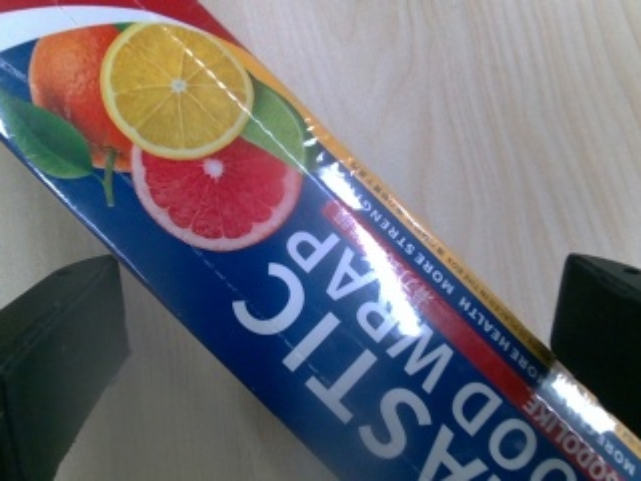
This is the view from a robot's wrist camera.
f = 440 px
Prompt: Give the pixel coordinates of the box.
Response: (205, 181)

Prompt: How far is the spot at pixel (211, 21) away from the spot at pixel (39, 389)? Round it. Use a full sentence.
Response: The spot at pixel (211, 21) and the spot at pixel (39, 389) are 3 inches apart.

